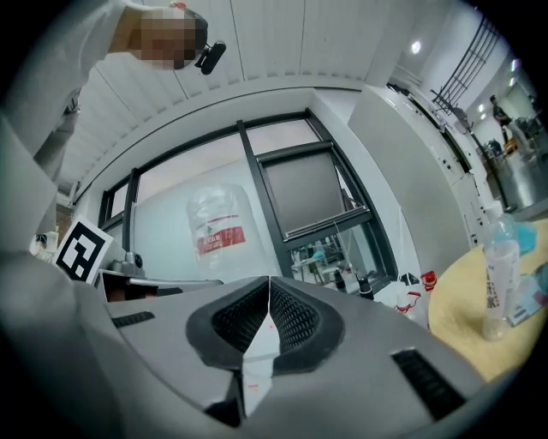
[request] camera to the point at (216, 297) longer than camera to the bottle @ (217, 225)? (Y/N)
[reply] N
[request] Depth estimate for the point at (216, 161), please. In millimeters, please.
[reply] Roughly 1353 millimeters
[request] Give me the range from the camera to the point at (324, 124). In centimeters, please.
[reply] Roughly 130.4 centimeters
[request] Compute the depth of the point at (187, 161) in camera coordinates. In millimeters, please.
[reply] Roughly 1374 millimeters
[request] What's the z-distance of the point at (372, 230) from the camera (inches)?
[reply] Roughly 42.0 inches
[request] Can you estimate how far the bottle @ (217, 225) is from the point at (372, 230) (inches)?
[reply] Roughly 52.2 inches
